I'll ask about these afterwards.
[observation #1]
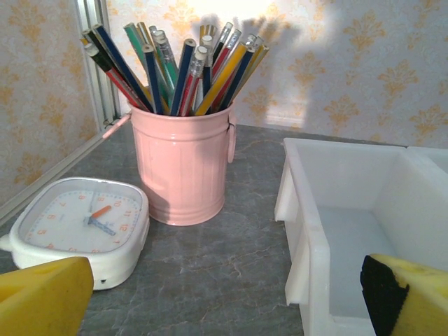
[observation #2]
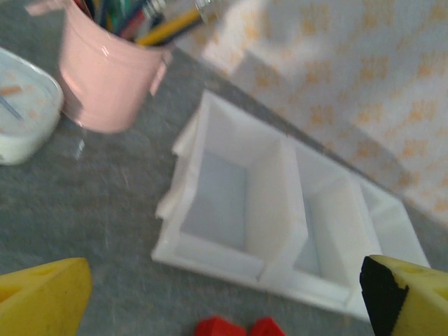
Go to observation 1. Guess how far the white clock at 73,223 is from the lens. 0.217m
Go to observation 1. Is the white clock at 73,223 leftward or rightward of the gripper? left
